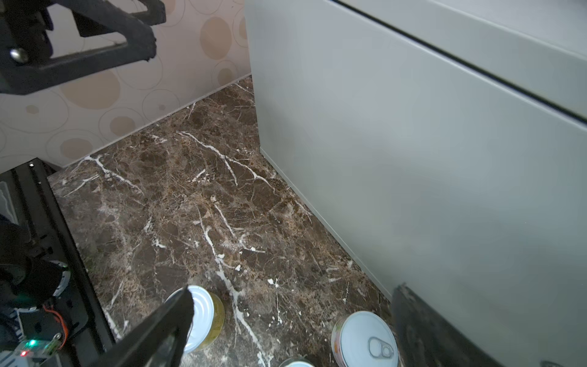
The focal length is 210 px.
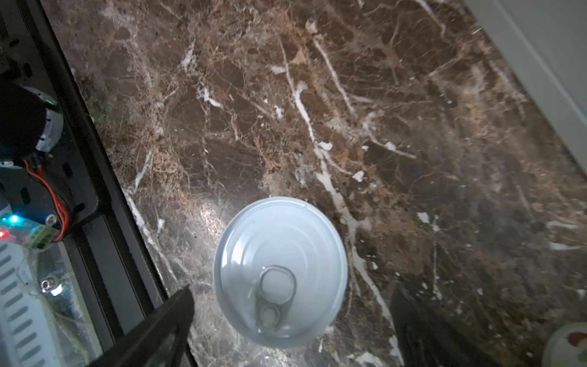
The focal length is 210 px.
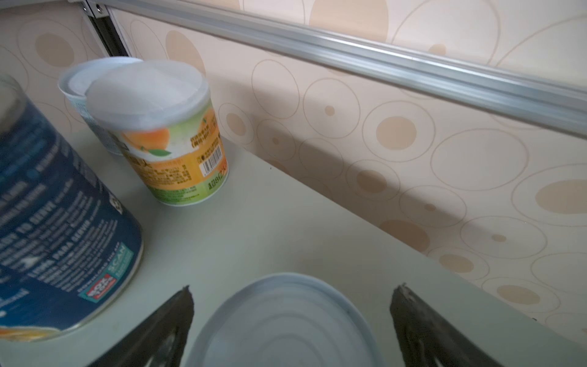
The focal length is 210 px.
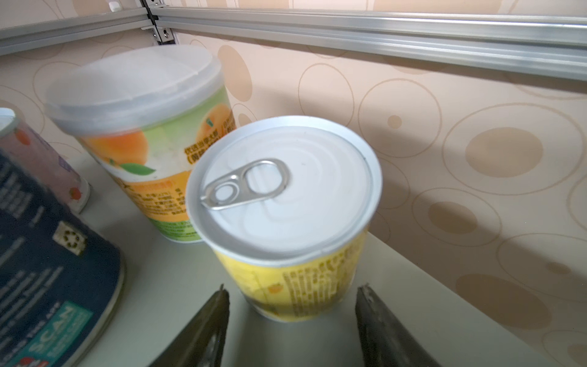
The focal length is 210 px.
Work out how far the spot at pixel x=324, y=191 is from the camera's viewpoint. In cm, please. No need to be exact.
approximately 7 cm
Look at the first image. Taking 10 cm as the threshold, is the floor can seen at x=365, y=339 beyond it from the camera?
yes
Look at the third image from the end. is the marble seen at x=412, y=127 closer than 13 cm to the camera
no
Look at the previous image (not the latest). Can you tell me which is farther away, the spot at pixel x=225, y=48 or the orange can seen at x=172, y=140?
the spot at pixel x=225, y=48
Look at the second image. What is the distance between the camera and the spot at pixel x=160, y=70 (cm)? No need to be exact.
approximately 21 cm
